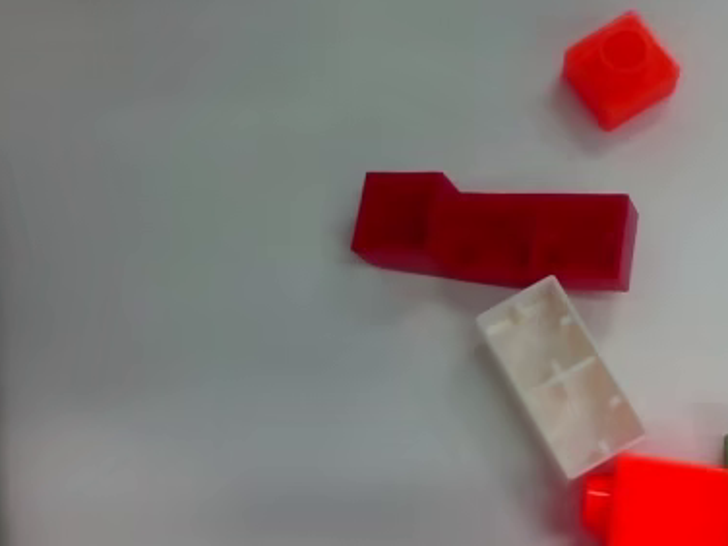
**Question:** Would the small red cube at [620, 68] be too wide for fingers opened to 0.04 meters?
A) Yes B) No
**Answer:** B

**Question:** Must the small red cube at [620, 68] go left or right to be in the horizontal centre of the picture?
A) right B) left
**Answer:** B

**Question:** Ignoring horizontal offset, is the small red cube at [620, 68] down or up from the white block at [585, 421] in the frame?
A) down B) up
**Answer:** B

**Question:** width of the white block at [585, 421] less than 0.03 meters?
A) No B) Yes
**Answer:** B

